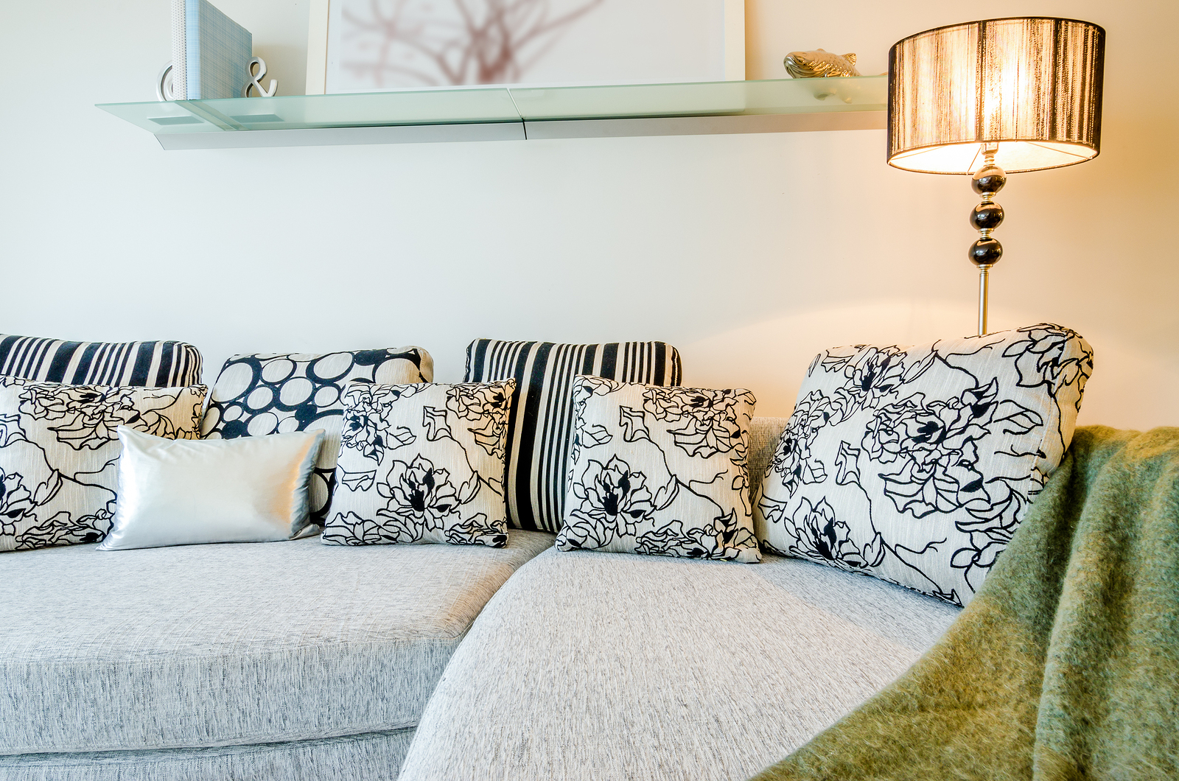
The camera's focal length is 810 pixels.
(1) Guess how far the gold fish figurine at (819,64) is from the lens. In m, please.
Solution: 1.958
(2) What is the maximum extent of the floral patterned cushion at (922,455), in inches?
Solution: 24.5
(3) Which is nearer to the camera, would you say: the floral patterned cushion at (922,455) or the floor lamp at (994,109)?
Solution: floral patterned cushion
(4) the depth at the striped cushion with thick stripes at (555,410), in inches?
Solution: 72.4
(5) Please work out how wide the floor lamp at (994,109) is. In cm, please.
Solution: 45.4
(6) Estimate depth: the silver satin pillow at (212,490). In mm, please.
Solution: 1664
